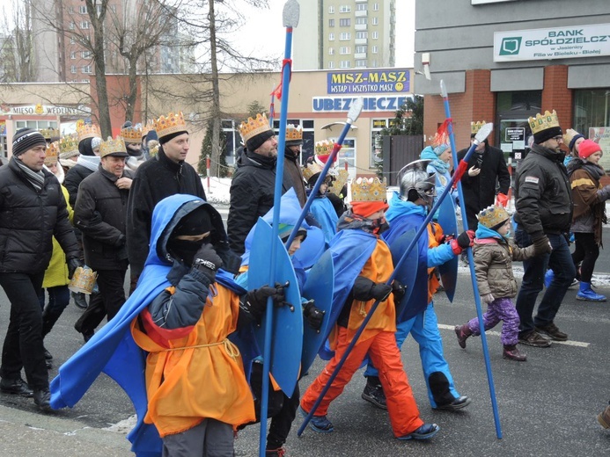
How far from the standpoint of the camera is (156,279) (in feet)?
10.2

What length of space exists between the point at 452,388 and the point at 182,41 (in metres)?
25.8

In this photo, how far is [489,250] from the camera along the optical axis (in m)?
5.96

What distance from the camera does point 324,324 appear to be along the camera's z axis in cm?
338

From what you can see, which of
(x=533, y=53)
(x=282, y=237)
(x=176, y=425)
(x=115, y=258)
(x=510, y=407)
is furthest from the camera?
(x=533, y=53)

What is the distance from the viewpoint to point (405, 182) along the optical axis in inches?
197

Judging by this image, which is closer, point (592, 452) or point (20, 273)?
point (592, 452)

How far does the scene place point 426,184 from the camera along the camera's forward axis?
16.1 ft

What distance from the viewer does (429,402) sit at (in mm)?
5027

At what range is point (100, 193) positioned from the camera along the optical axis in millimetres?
6004

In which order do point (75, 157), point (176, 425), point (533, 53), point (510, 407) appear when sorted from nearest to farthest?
point (176, 425) → point (510, 407) → point (75, 157) → point (533, 53)

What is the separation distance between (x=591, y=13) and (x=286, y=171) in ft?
51.7

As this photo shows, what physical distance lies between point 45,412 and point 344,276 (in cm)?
232

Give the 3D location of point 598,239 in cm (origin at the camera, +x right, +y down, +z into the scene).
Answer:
(326, 12, 798)

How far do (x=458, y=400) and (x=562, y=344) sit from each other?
2.00m

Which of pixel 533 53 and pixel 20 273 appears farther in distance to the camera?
pixel 533 53

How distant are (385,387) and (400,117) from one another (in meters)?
22.4

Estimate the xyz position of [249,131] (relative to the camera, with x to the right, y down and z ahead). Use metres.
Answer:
(-0.43, -0.75, 5.55)

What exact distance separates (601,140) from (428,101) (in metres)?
5.21

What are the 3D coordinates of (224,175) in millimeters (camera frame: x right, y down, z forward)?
(-3611, -2375, 32031)

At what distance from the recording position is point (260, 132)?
5.55m

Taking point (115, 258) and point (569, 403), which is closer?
point (569, 403)

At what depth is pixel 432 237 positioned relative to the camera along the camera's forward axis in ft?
16.1
